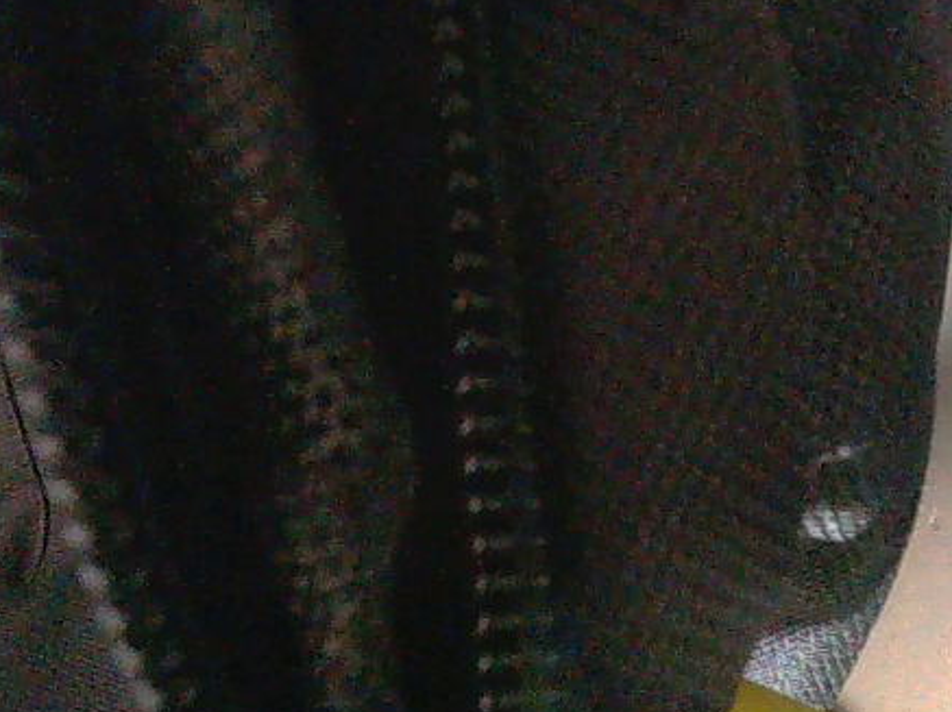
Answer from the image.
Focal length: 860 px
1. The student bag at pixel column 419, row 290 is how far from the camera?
~2.2 inches.
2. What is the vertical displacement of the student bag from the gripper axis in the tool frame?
Up: 2.1 inches.
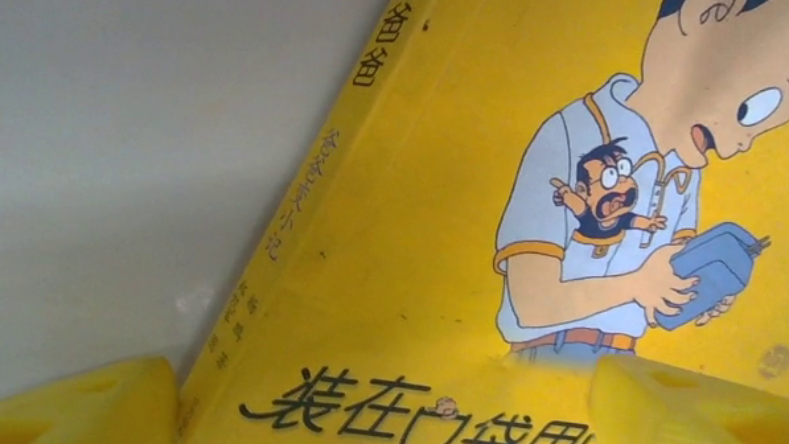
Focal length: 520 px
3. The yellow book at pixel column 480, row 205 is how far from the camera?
~3.7 inches.
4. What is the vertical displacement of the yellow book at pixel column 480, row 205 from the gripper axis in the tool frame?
Up: 1.1 inches.
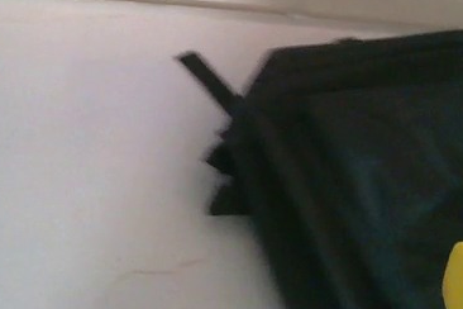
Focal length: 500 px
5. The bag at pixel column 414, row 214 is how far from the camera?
~12.4 inches.
